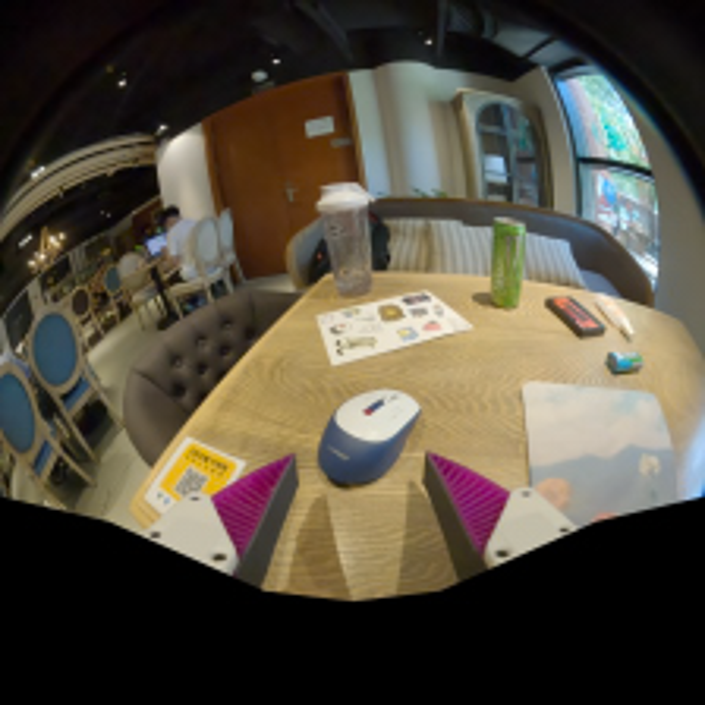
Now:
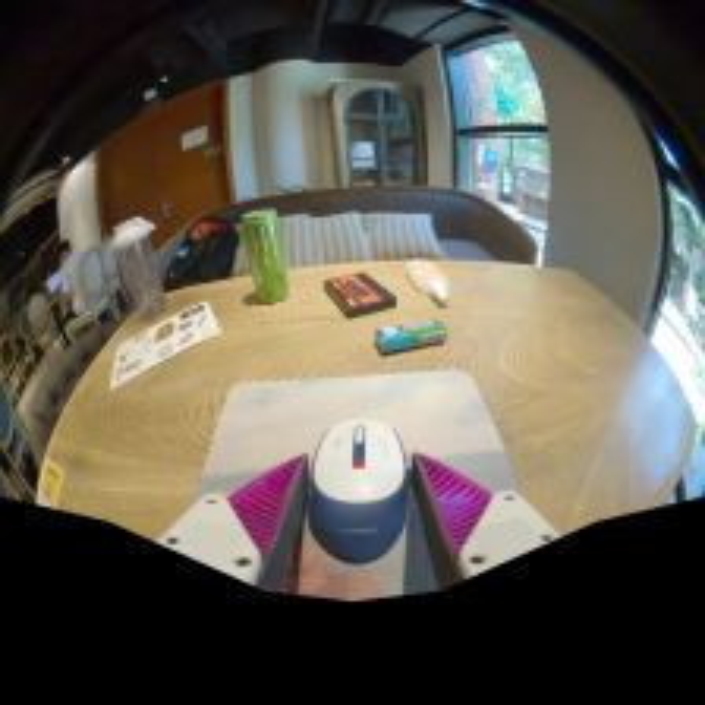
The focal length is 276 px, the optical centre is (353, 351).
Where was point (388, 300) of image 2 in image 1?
[601, 328]
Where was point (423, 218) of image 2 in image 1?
[564, 245]
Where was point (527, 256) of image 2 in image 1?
[646, 298]
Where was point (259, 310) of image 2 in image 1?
[497, 312]
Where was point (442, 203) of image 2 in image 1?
[576, 231]
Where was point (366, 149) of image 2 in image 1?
[498, 163]
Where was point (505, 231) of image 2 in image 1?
[629, 270]
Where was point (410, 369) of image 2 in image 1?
[630, 387]
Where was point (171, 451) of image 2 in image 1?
[481, 445]
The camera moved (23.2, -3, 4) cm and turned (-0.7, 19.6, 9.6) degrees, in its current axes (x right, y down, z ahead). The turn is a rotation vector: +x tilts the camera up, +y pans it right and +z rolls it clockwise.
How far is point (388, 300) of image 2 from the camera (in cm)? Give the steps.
Match in image 1: (601, 328)
Lens distortion: too large to triangulate
Depth ≈ 39.7 cm
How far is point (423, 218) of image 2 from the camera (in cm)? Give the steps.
Match in image 1: (564, 245)
Lens distortion: too large to triangulate
Depth ≈ 125.4 cm
